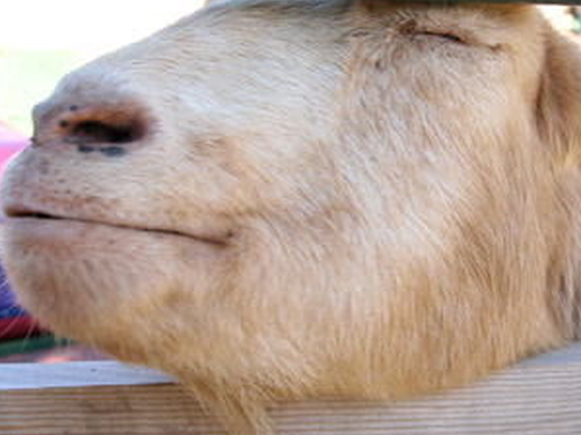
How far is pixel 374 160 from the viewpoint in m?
1.41

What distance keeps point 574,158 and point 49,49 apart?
720 inches

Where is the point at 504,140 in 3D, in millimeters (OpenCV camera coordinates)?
(363, -131, 1543)

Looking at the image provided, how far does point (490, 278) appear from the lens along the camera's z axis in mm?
1557

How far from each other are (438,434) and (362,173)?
16.6 inches

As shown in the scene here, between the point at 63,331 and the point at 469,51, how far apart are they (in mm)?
765

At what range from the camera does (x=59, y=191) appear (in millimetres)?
1230

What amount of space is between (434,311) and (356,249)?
7.5 inches

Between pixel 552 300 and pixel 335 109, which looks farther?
pixel 552 300

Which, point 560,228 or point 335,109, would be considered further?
point 560,228

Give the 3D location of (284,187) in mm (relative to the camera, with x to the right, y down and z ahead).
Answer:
(-7, -43, 1329)

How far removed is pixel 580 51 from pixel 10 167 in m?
1.03

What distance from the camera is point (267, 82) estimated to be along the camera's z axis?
1.39 metres

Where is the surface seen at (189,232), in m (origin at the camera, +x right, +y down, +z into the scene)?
(-0.13, 0.02, 1.26)

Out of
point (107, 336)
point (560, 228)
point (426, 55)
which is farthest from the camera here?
point (560, 228)

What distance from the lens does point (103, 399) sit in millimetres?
1353

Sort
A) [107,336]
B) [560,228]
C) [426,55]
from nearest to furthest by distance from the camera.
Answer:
[107,336]
[426,55]
[560,228]

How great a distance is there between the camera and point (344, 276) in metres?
1.36

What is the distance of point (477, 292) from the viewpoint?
60.2 inches

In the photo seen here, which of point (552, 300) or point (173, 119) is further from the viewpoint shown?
point (552, 300)

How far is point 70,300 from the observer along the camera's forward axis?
124cm

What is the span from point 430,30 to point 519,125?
0.80ft

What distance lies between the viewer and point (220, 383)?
1336 mm
